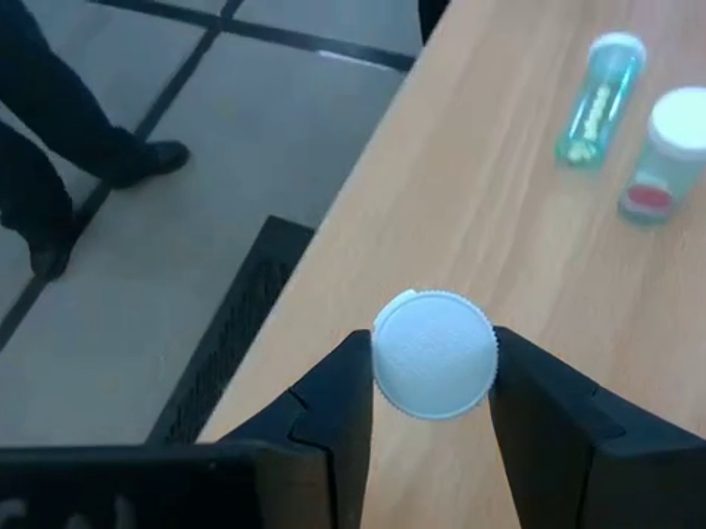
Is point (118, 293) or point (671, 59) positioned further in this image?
point (118, 293)

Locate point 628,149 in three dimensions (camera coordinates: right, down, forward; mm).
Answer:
(133, -56, 221)

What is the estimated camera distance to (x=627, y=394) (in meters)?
0.180

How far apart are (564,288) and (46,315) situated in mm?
1688

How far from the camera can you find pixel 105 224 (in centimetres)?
160.8

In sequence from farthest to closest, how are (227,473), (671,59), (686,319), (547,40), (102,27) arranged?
(102,27) > (547,40) > (671,59) > (686,319) > (227,473)

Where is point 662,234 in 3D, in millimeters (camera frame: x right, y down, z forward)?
(137, -13, 201)

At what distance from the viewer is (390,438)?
0.196m

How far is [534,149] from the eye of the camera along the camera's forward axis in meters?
0.234

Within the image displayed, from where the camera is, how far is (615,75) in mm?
226

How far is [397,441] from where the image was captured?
0.639 ft

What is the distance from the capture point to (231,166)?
5.134ft

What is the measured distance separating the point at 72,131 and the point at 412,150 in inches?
54.12

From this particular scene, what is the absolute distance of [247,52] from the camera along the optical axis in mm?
1756

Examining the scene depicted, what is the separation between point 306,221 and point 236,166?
0.338m

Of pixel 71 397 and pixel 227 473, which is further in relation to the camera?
pixel 71 397

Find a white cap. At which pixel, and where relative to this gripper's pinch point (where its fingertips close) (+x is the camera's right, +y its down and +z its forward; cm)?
(434, 353), offset (-0.1, -0.2, -1.4)

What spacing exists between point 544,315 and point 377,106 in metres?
1.407
